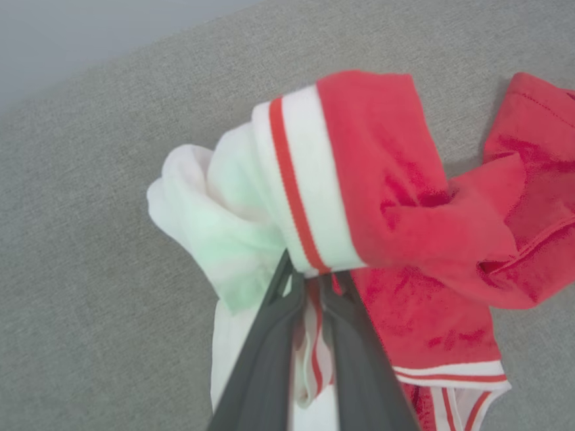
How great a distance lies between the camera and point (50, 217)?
0.232m

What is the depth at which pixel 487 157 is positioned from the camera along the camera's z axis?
0.763 ft

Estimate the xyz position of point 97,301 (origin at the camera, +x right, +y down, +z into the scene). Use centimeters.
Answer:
(-12.2, 5.6, 21.9)

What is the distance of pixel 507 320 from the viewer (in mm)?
216

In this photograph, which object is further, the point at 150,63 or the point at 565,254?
the point at 150,63

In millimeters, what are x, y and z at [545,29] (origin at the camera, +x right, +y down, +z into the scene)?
(236, -172, 263)

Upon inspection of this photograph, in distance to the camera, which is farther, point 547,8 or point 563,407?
point 547,8

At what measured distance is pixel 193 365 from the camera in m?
0.211

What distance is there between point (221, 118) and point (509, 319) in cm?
25.4

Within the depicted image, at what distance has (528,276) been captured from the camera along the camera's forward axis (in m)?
0.190

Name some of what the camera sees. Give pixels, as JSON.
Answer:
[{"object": "garment", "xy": [410, 196]}]

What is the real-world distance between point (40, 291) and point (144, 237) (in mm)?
74

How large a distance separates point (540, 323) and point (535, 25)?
26.1 cm

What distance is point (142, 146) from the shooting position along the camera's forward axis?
241 mm

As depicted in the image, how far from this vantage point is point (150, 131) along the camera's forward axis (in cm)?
24.3

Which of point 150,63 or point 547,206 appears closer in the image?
point 547,206

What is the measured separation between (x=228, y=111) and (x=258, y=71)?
0.137ft

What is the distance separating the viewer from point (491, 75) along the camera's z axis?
0.250m
